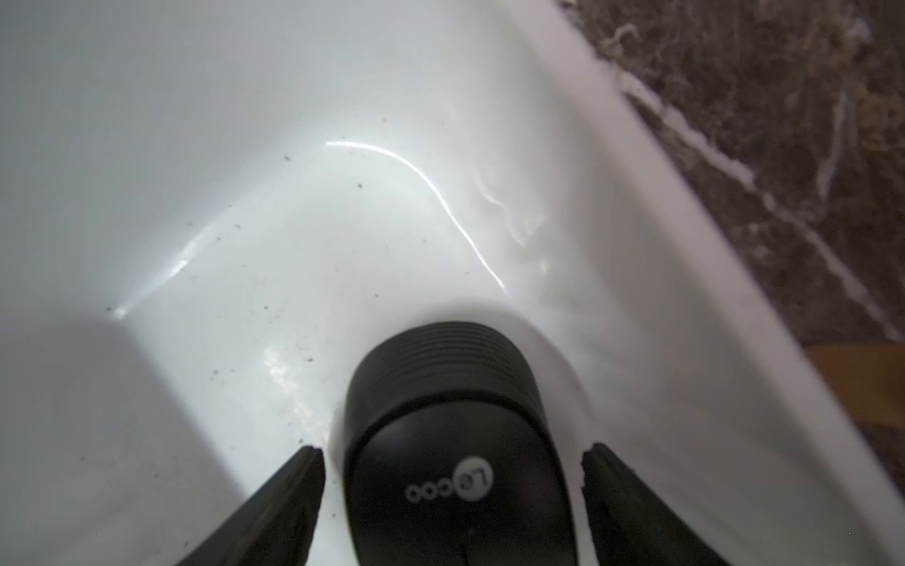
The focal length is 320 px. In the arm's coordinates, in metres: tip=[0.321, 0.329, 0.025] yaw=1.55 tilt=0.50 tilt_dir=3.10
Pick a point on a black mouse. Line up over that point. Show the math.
Black mouse: pixel (457, 494)
Where the gripper would land: (451, 464)
Offset right in the picture: about 0.001 m
Offset up in the picture: about 0.003 m
Picture right, in the arm's axes = (cos(yaw), sin(yaw)) = (cos(1.55), sin(1.55)) = (0.021, 1.000)
Picture up, in the arm's axes = (-sin(yaw), cos(yaw)) = (-1.000, 0.021)
Move = offset right * picture right + offset up * picture up = 0.001 * (0.021, 1.000) + 0.003 * (-1.000, 0.021) = (-0.003, 0.001) m
New position = tip + move = (0.321, 0.329) + (-0.003, 0.001) = (0.318, 0.330) m
Length of the move = sqrt((-0.003)^2 + 0.001^2) = 0.003 m
Lined up before the move (within 0.02 m)? 0.003 < 0.02, so yes
